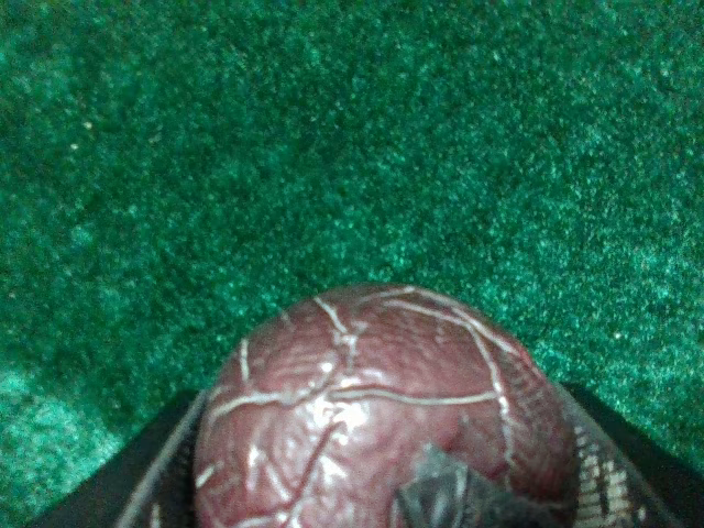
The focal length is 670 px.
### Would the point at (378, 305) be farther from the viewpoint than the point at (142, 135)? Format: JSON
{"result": false}

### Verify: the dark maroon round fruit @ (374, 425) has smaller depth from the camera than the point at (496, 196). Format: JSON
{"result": true}

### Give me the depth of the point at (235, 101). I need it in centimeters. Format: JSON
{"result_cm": 13.1}

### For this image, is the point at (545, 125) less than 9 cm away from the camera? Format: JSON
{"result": false}

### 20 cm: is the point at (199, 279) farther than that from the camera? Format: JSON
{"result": false}

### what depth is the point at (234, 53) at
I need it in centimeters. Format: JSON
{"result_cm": 13.0}

